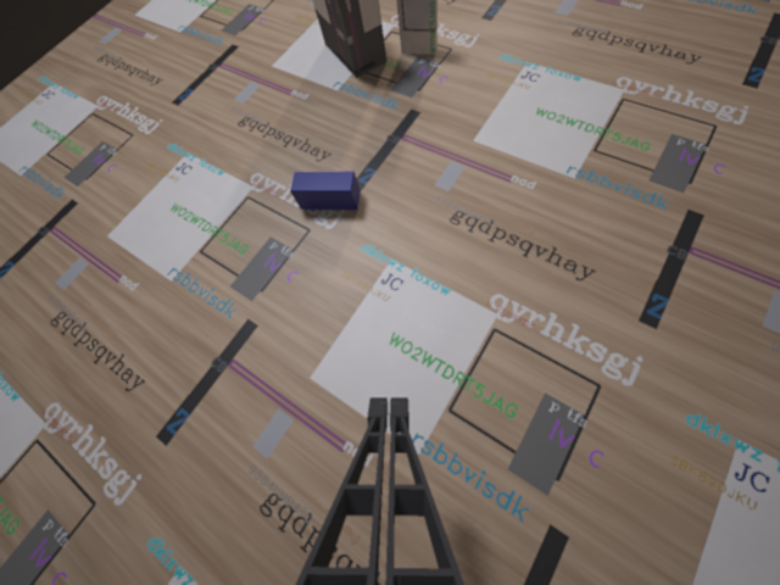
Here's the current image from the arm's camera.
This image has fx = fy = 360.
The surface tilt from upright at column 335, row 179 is 90°.
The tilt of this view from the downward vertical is 23°.
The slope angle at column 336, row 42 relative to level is 90°.
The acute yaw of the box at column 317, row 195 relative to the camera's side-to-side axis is 5°.
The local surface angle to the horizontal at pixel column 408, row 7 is 90°.
